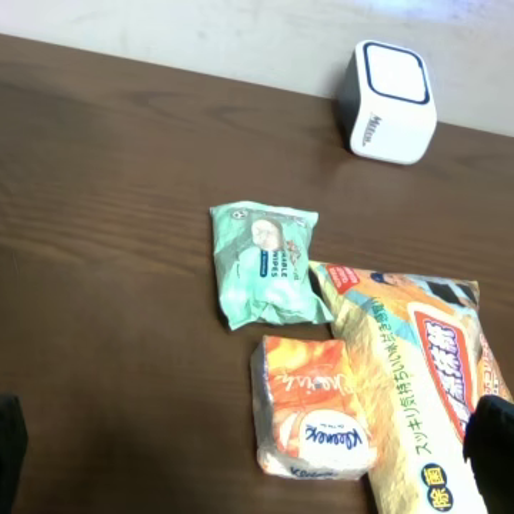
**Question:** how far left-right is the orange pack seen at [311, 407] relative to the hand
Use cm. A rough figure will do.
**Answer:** Roughly 4 cm right.

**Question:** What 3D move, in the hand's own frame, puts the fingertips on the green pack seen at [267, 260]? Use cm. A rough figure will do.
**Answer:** The TCP reaches the green pack seen at [267, 260] after a tool-frame translation of 2 cm right, 6 cm down and 20 cm forward.

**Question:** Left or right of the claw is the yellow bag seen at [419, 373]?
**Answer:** That's right.

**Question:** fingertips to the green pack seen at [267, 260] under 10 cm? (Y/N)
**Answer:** N

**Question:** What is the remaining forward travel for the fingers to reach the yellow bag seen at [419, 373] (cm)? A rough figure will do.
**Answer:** 12 cm more.

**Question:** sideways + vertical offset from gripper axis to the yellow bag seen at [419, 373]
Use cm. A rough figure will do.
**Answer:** It's 9 cm right and 9 cm down in the gripper's frame.

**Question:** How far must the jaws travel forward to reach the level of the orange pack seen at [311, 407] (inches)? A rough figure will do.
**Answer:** Close to 4 in.

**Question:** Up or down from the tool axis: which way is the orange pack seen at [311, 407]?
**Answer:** It's down in the gripper's frame.

